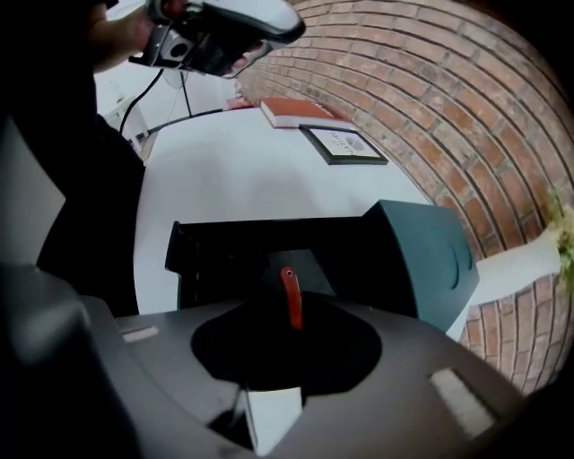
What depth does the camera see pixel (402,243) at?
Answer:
10.4cm
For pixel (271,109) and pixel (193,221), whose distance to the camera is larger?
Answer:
Pixel (271,109)
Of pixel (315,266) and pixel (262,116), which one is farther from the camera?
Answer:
Pixel (262,116)
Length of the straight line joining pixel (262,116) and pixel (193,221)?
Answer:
35.7cm
